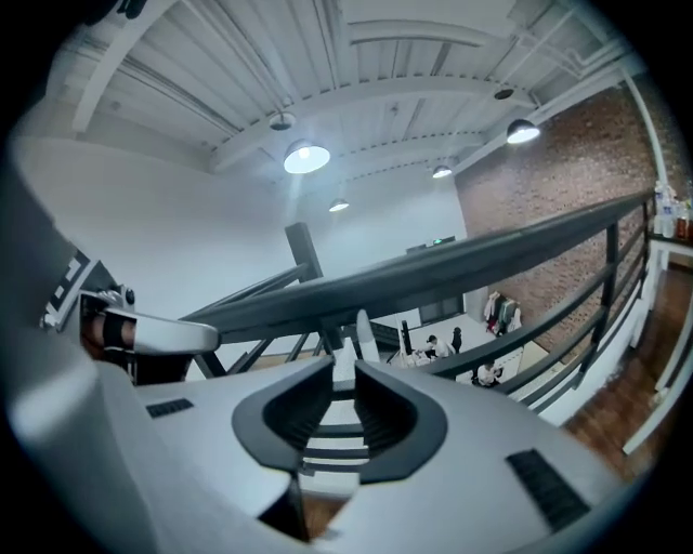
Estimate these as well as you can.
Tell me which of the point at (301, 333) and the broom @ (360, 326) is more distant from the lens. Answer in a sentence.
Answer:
Out of the point at (301, 333) and the broom @ (360, 326), the one further from the camera is the point at (301, 333).
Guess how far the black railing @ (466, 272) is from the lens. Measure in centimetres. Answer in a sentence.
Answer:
The camera sees the black railing @ (466, 272) at a depth of 19.6 centimetres.
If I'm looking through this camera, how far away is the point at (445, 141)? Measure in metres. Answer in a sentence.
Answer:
Measured from the camera, the point at (445, 141) is 3.037 metres away.
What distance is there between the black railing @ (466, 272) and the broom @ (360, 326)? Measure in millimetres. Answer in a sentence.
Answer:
The black railing @ (466, 272) and the broom @ (360, 326) are 165 millimetres apart.
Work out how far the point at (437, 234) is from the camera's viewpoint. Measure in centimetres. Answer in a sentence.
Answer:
From the viewpoint of this photo, the point at (437, 234) is 520.2 centimetres away.
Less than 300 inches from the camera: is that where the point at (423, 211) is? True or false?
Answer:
True.
